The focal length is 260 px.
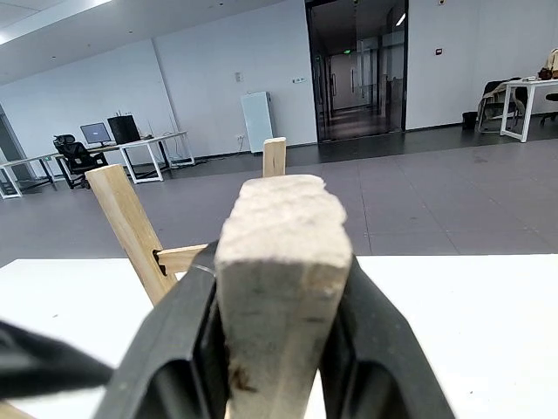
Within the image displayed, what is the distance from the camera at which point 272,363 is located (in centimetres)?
6.7

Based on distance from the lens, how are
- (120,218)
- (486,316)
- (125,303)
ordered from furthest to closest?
1. (125,303)
2. (486,316)
3. (120,218)

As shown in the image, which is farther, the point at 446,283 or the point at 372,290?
the point at 446,283

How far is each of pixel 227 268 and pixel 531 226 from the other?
80.98 inches

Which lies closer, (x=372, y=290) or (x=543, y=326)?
(x=372, y=290)

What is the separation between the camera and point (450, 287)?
329mm

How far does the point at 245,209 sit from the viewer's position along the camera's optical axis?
0.070 meters

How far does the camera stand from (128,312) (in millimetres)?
379

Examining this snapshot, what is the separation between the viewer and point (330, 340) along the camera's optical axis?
64 mm

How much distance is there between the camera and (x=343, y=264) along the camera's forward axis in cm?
5.7

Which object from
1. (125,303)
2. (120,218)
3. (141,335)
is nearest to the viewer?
(141,335)

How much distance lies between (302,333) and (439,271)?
0.366 metres

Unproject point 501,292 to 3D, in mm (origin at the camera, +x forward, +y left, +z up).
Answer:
(310, -263, -81)

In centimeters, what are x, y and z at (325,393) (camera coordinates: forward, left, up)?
(6.6, -1.2, -4.2)

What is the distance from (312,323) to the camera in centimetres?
6.2

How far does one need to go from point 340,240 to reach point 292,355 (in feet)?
0.102

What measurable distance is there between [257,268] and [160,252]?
186 millimetres

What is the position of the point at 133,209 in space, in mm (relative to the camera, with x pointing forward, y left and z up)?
(212, 115, 11)

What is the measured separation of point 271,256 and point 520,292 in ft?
1.254

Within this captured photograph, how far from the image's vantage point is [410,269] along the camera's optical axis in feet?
1.217

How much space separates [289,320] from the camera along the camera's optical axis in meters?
0.062

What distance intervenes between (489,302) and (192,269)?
35.8 cm
